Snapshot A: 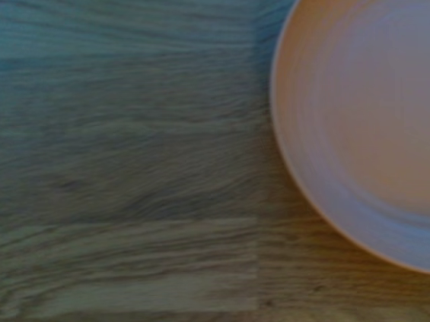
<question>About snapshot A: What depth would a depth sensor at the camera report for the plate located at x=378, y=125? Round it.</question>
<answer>28 cm</answer>
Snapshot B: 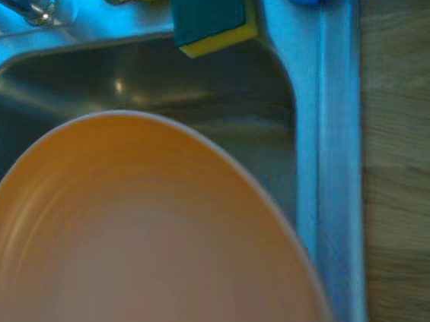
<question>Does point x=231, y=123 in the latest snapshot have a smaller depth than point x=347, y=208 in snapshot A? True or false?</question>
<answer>False</answer>
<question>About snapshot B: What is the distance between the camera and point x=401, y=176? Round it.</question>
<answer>31 cm</answer>
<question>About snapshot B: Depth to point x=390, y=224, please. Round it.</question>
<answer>31 cm</answer>
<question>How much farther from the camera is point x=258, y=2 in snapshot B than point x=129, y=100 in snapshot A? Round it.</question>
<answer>7 cm</answer>
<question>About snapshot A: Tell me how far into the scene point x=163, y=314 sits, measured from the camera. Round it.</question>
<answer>27 cm</answer>
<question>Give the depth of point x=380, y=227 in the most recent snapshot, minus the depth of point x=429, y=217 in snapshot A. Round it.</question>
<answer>5 cm</answer>
